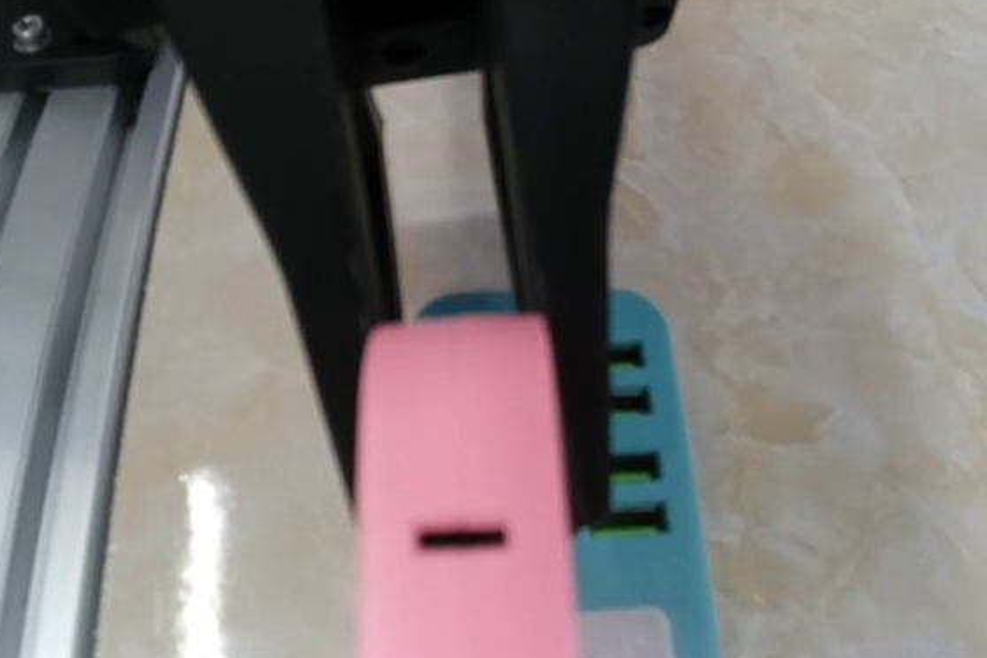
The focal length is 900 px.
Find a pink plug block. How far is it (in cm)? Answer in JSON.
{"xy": [467, 555], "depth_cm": 6.6}
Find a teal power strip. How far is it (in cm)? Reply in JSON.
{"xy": [643, 560], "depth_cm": 13.8}
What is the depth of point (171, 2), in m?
0.086
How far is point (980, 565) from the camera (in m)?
0.164
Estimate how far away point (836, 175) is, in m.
0.229
